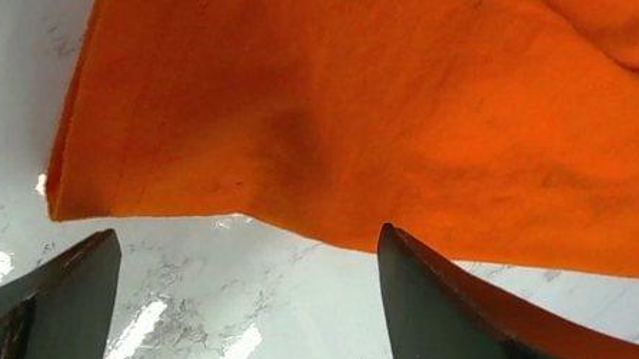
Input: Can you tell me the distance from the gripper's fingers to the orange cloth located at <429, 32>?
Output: Approximately 84 millimetres
